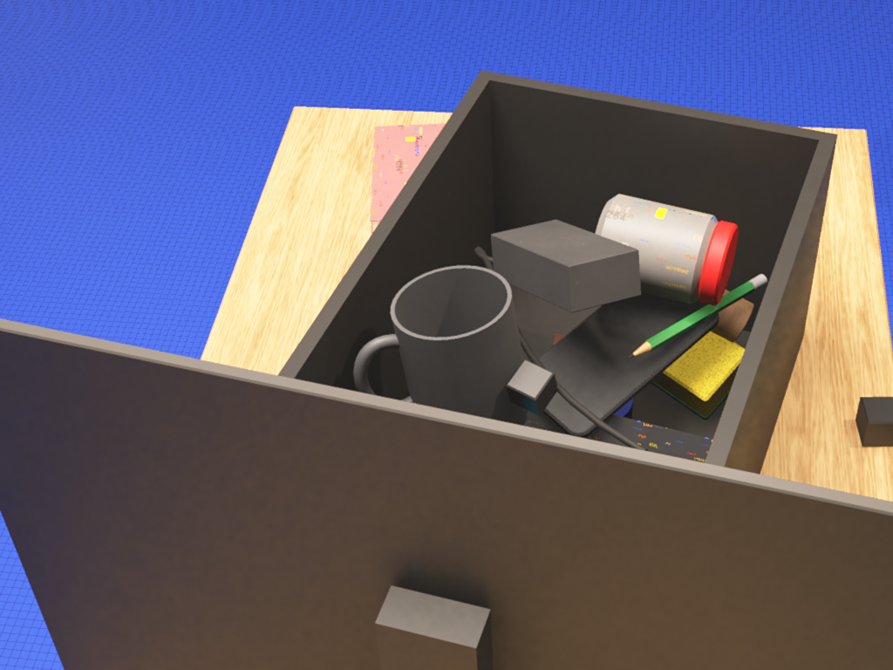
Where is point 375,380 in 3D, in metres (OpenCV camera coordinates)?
(-0.055, 0.035, 1.122)

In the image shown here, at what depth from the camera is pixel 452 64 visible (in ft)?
10.532

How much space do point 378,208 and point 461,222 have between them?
213mm

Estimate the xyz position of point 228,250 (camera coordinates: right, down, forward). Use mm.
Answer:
(-417, -161, 2778)

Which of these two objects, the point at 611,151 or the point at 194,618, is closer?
the point at 194,618

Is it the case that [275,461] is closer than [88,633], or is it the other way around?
[275,461]

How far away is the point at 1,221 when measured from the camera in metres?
2.879

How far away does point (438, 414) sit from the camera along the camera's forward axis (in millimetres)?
671

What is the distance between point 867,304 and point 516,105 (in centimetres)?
37.5

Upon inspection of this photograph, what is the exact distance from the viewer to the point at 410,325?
3.466 ft

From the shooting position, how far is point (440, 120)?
61.41 inches

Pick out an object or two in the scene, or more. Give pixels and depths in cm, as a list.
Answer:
- pencil (700, 316): 114.3 cm
- cube (532, 387): 101.1 cm

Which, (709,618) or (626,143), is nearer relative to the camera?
(709,618)

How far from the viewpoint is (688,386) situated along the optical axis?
119.4 cm

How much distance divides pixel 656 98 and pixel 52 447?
245.3cm

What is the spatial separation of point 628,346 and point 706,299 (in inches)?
2.88

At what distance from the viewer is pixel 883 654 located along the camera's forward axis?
68.1cm

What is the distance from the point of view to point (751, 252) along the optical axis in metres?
1.236
